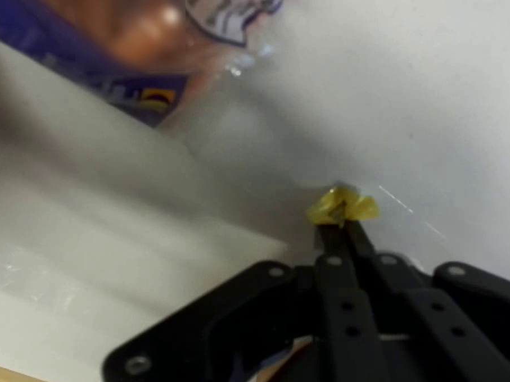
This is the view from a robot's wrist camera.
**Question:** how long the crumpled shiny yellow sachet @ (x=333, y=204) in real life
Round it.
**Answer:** ~3 cm

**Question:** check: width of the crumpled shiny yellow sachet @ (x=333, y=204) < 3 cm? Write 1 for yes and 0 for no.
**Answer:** 1

